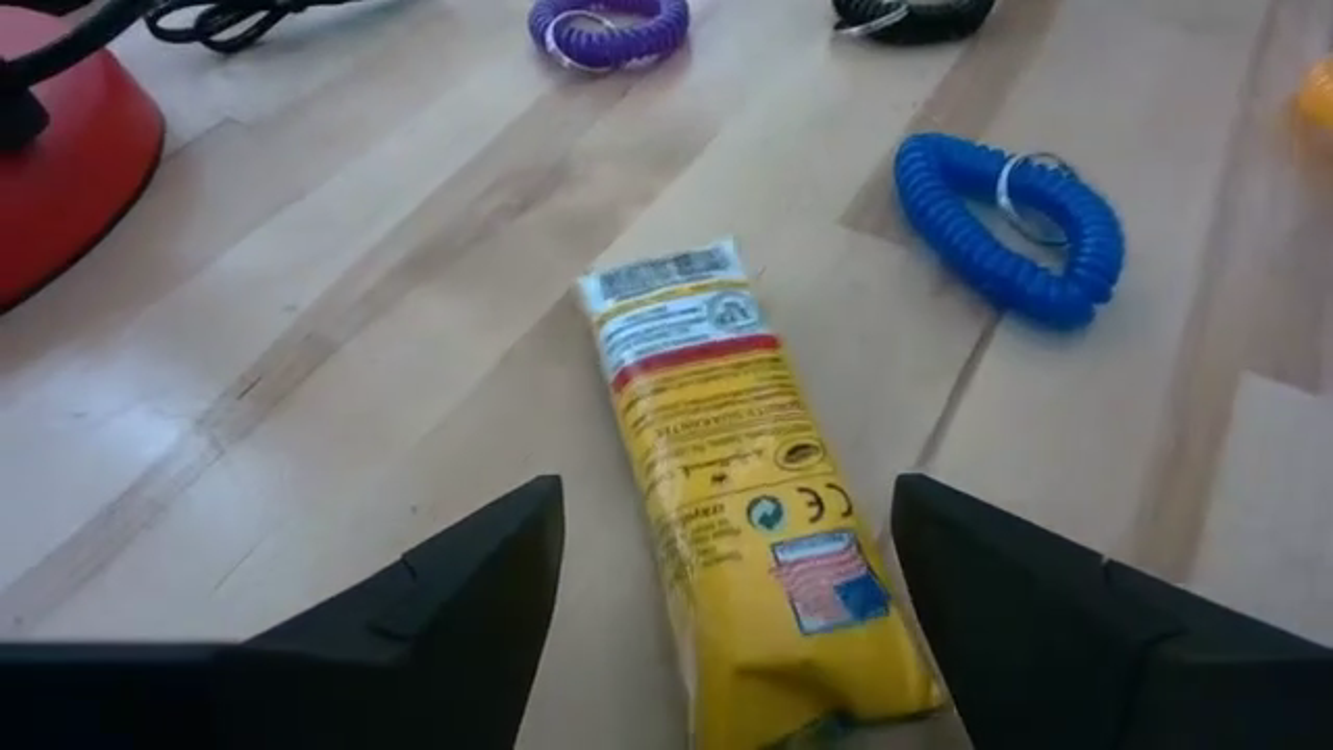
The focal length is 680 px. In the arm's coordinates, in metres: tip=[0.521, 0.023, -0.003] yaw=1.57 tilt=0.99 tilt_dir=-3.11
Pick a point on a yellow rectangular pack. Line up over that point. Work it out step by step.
Yellow rectangular pack: at (740, 519)
Where the gripper would land: (735, 499)
Gap right in the image ≈ 0.000 m
Gap up in the image ≈ -0.007 m
Image right, in the arm's axes = (cos(yaw), sin(yaw)) = (cos(1.57), sin(1.57)) = (0.001, 1.000)
Image up, in the arm's axes = (-sin(yaw), cos(yaw)) = (-1.000, 0.001)
Move = gap right × image right + gap up × image up = 0.000 × (0.001, 1.000) + (-0.007) × (-1.000, 0.001) = (0.007, 0.000) m
Goal = tip + move = (0.521, 0.023) + (0.007, 0.000) = (0.528, 0.023) m
Distance to move = √(0.007² + 0.000²) = 0.007 m
Lined up to begin with (within 0.02 m)? 0.007 < 0.02, so yes
